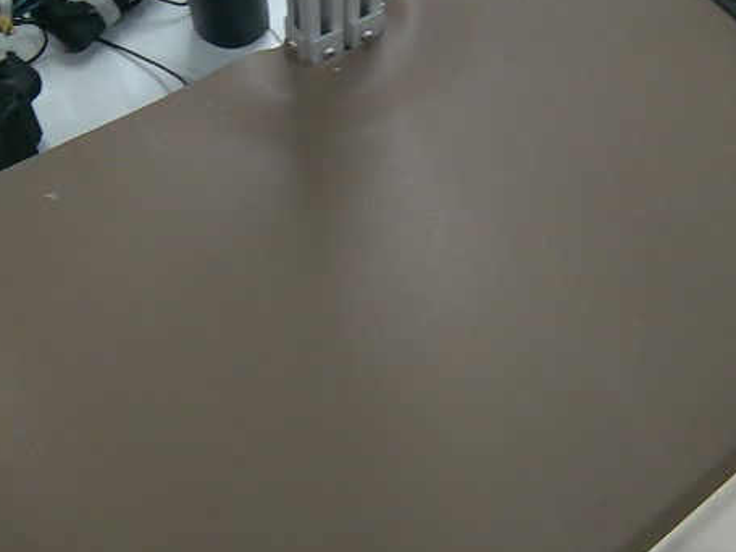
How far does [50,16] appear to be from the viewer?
0.667 metres

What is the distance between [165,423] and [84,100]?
0.352 metres

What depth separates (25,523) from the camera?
39.4cm

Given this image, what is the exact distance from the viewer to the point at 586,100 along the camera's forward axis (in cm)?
57.4

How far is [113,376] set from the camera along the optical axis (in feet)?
1.438

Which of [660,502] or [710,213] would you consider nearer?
[660,502]

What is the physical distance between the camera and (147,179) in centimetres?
50.9

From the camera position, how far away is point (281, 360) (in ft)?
1.478

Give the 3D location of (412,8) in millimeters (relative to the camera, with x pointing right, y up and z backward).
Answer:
(35, 213, -609)

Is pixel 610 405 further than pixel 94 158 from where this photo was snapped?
No

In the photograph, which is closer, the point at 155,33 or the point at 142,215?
the point at 142,215

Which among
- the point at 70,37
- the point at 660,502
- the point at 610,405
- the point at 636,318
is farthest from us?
the point at 70,37

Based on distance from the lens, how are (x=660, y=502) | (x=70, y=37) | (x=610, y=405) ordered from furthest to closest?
(x=70, y=37) > (x=610, y=405) > (x=660, y=502)

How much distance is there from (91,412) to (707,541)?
13.94 inches

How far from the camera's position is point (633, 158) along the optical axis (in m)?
0.548

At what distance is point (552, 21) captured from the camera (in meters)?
0.613

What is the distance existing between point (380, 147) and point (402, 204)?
50 mm

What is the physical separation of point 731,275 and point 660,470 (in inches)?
6.02

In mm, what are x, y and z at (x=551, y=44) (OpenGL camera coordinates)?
(144, 182, -600)

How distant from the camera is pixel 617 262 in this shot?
1.652 feet

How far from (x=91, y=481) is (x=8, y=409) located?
0.219 ft

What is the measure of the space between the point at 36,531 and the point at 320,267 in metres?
0.223

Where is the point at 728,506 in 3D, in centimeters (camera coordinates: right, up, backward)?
(20.5, -13.1, -42.3)
